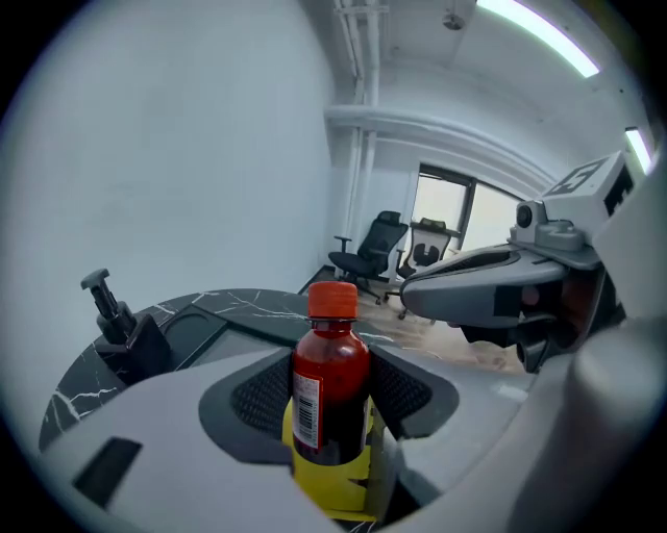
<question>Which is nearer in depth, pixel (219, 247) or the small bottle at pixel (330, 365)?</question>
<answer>small bottle at pixel (330, 365)</answer>
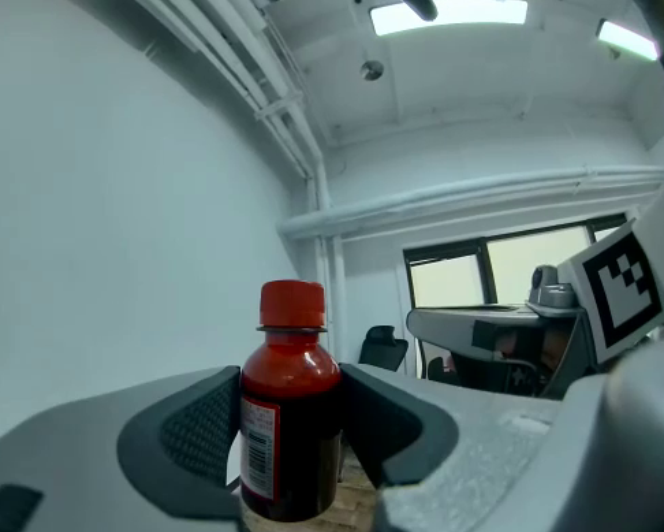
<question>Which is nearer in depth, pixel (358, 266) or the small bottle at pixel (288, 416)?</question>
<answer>small bottle at pixel (288, 416)</answer>
